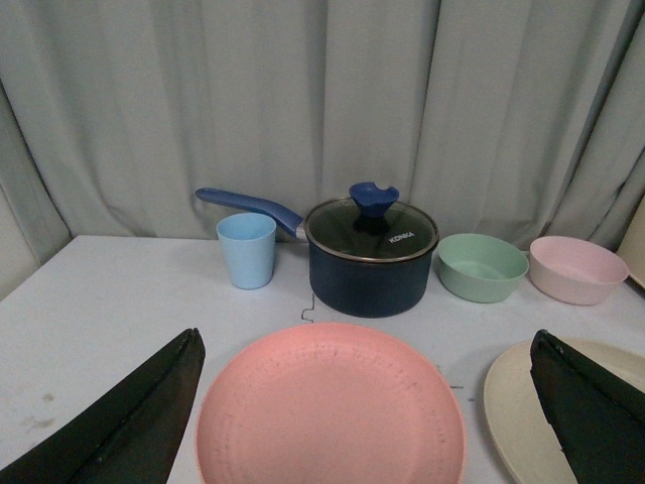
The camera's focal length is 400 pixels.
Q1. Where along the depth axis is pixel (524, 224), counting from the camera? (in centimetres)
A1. 61.2 cm.

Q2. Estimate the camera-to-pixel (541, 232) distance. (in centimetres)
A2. 61.7 cm.

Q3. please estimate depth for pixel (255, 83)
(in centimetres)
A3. 49.3 cm.

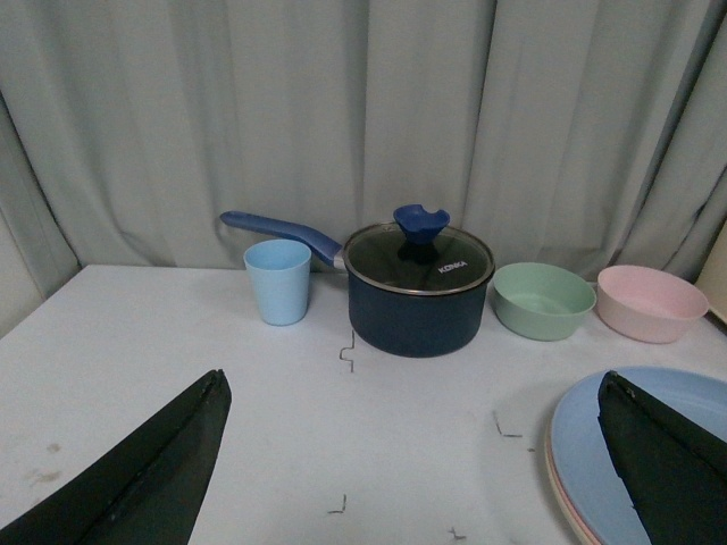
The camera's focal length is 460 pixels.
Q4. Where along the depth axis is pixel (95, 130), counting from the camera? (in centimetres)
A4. 52.9 cm.

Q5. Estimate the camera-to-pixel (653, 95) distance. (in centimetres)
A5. 48.7 cm.

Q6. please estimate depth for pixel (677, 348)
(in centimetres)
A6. 52.5 cm.

